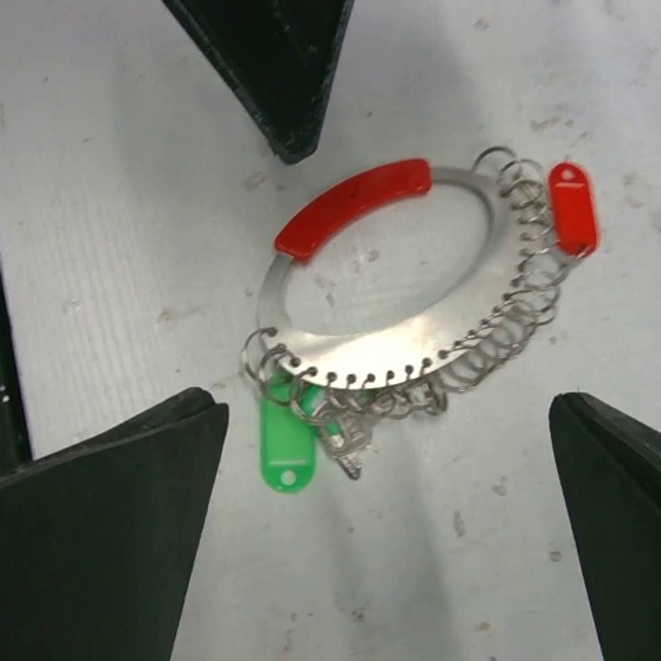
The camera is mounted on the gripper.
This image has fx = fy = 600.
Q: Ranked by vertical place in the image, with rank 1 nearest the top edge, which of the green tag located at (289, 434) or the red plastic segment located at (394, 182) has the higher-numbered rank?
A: the green tag
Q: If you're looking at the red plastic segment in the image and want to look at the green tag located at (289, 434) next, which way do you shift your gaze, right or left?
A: left
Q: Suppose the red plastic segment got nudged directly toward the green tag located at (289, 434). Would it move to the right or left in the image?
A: left
